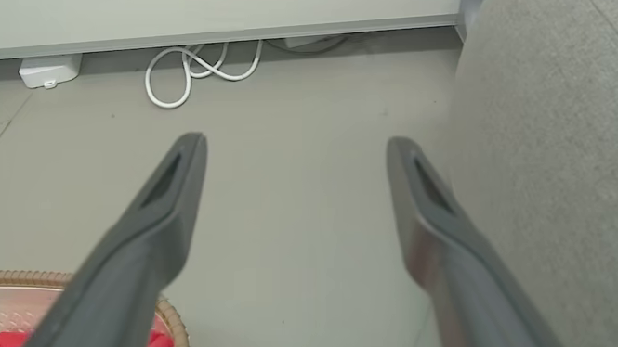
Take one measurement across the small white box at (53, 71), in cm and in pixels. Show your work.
True size ≈ 10.0 cm
Edge pixels: (19, 74), (78, 70)
Size in pixels = √((78 - 19)² + (74 - 70)²) = 59 px
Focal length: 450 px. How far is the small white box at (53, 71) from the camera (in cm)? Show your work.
Depth = focal length · true size / size in pixels = 450 · 10.0 / 59 = 76.3 cm
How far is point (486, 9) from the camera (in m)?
0.360
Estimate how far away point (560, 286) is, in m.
0.211
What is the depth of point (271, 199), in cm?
58.4
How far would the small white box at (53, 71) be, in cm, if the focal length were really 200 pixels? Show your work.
Depth = focal length · true size / size in pixels = 200 · 10.0 / 59 = 33.9 cm
